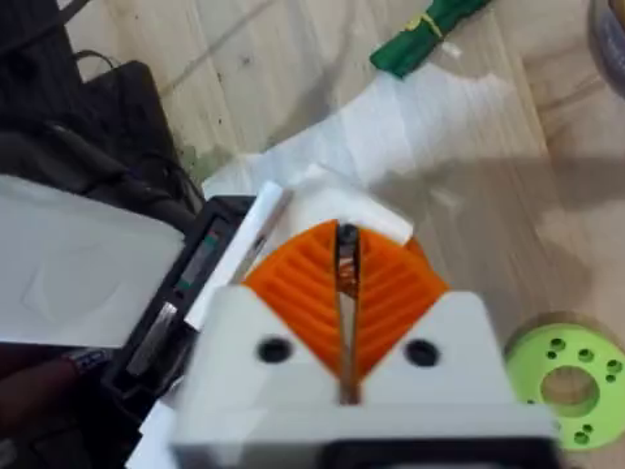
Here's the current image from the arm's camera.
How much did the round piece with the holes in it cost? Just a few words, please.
Can't tell from the photo.

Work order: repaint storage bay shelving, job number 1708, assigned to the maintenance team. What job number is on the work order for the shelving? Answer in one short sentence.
The job number is 1708.

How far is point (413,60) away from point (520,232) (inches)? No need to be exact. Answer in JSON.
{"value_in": 6}

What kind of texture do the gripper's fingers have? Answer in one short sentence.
They have slanted parallel ridges.

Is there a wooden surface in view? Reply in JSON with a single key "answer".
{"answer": "yes"}

